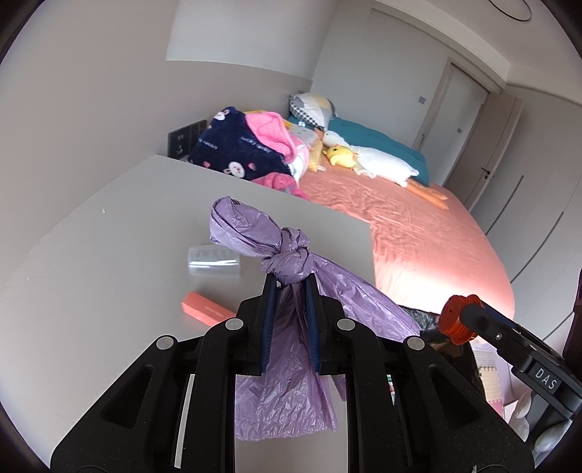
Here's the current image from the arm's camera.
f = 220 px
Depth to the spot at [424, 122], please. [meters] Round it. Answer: around 2.39 meters
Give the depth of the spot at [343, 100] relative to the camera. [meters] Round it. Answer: around 2.44 meters
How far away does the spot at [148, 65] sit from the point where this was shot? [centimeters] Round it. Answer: around 27 centimeters
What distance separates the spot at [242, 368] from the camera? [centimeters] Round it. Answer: around 7 centimeters
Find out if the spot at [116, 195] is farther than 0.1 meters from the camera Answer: yes
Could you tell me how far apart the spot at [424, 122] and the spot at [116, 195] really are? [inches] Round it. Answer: around 129 inches
